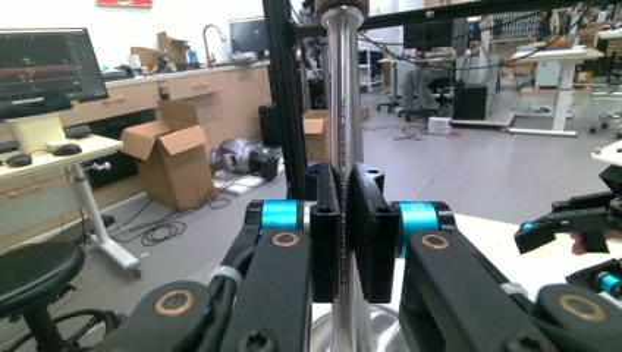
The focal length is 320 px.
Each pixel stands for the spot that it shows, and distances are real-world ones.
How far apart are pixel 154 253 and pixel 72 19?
1.941 m

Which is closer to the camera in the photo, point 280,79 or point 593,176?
point 280,79

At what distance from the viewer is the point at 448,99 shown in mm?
3744

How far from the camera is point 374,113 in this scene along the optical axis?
14.611 ft

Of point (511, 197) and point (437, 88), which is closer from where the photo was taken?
point (511, 197)

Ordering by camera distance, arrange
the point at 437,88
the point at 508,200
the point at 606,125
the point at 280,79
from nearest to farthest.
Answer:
the point at 280,79
the point at 508,200
the point at 606,125
the point at 437,88

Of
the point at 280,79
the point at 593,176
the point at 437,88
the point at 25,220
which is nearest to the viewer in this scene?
the point at 280,79

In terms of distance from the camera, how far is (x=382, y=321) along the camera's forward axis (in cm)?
33.8

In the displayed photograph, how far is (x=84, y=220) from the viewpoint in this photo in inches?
72.17

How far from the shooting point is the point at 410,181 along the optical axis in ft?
7.554

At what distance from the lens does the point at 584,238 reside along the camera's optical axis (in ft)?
1.061

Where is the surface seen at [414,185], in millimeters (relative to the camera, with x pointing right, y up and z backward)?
(734, -74, -2227)

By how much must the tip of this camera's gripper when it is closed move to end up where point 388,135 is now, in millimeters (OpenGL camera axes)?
(835, 431, -3322)

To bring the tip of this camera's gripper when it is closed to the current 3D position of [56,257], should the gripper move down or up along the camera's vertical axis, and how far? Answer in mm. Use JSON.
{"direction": "down", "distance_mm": 229}

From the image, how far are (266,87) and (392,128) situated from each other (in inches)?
59.03

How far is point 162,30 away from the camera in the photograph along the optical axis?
2839 millimetres

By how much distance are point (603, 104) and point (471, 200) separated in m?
3.008

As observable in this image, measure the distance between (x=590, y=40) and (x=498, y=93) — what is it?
1934 mm

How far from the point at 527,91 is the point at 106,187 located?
4.530 m

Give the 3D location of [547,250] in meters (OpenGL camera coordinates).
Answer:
(0.326, -0.103, -0.431)

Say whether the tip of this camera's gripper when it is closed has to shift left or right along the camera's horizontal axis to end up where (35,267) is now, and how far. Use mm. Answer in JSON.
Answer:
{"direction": "left", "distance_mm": 757}

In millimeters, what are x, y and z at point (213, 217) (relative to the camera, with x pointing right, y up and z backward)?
(-593, -264, -1960)

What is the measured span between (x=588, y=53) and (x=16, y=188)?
4.424 m

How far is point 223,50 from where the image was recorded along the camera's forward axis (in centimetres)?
333.0

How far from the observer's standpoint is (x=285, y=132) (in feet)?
4.529

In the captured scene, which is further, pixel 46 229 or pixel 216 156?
pixel 216 156

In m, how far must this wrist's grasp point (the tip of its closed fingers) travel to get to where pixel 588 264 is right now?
0.459
